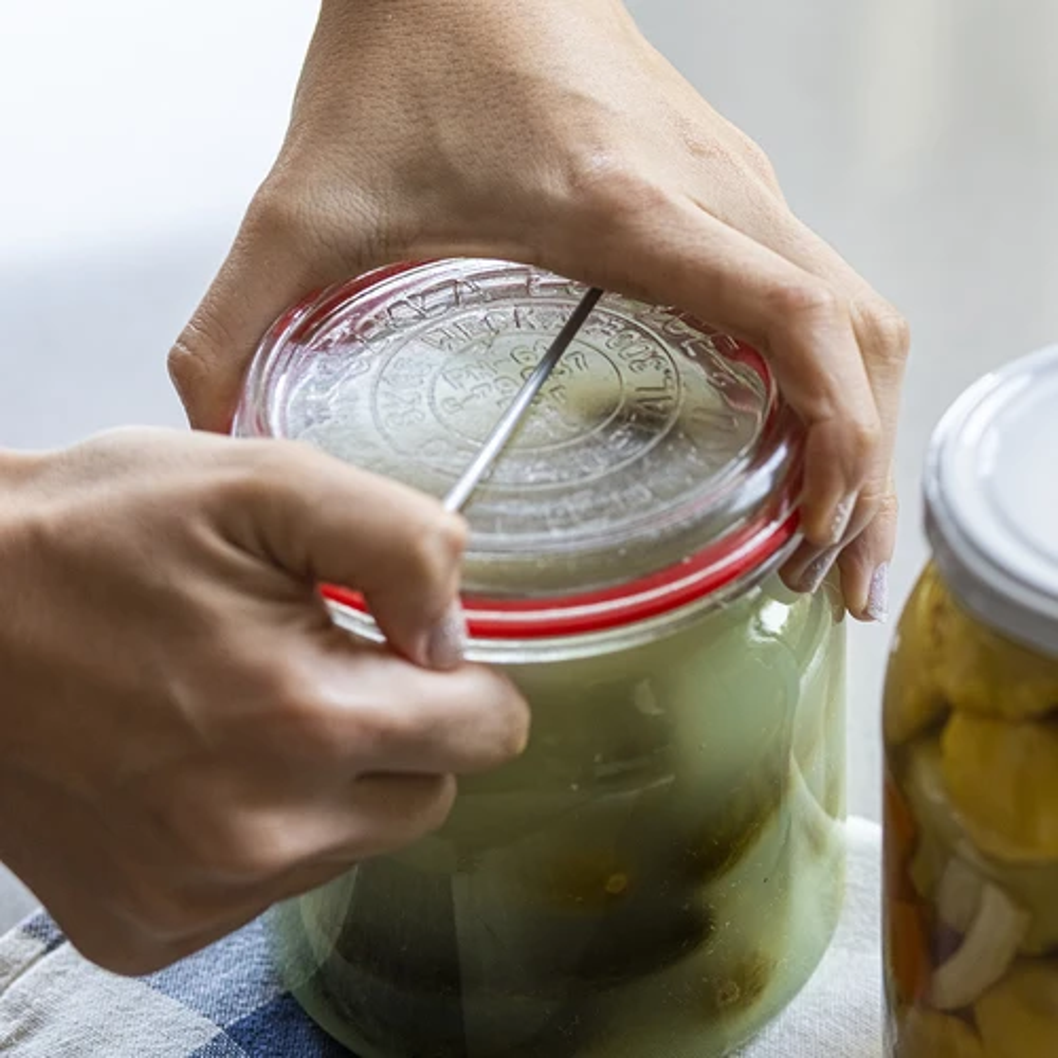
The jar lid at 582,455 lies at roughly 51.2 cm from the camera.
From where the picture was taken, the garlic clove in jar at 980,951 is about 47.1 cm away.
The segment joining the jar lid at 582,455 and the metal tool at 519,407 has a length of 1.6 cm.
